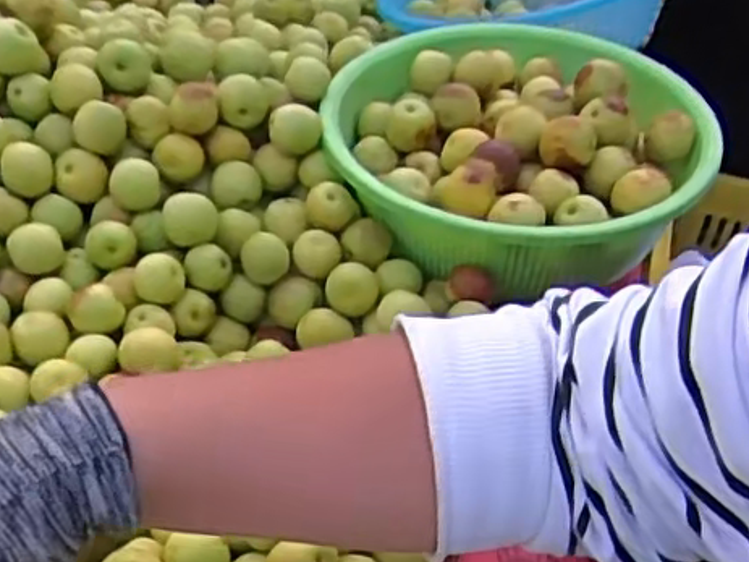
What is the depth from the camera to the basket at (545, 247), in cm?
66.5
